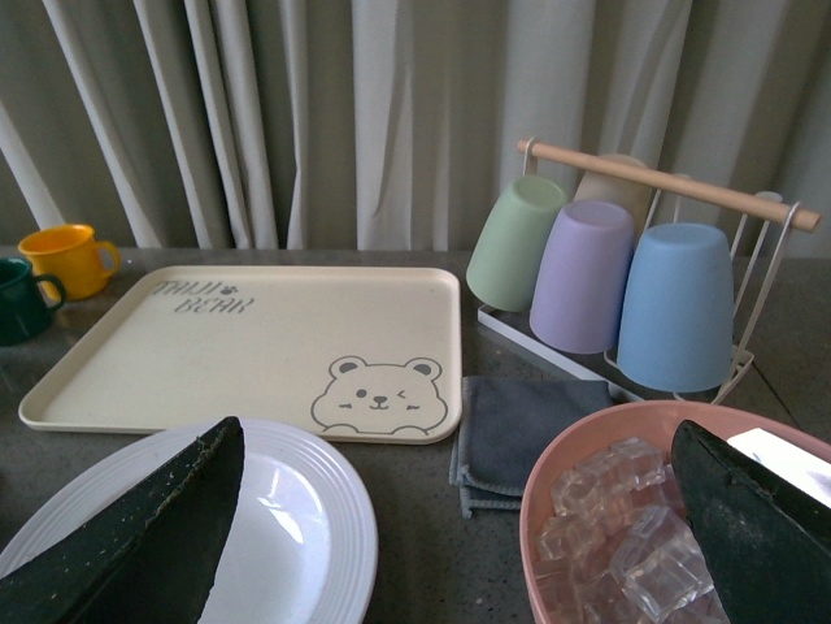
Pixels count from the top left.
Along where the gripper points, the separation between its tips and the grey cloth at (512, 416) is 23.8 cm.
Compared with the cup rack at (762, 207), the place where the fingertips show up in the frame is lower.
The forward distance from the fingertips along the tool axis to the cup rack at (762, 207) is 27.3 cm.
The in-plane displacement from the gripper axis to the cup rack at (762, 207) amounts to 23.3 cm right and 4.2 cm down.
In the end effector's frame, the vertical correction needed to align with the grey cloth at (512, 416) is 20.1 cm down.
